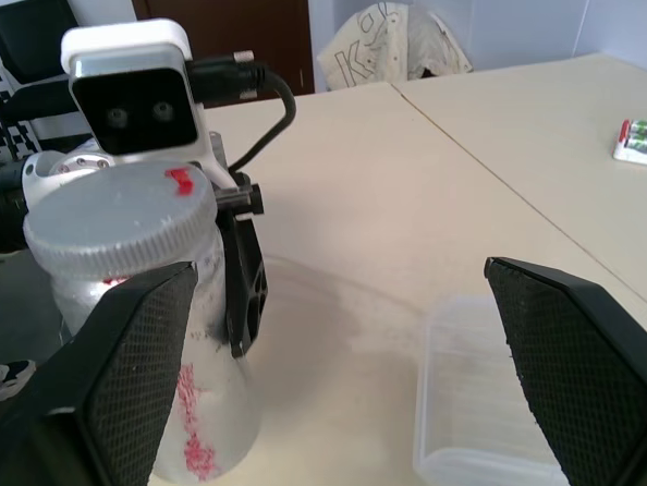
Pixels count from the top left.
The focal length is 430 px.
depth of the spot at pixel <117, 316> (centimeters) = 7
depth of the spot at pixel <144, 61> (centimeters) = 16
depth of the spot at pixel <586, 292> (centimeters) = 8
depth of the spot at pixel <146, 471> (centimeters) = 7
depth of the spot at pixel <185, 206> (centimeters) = 12
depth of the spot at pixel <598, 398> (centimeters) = 7
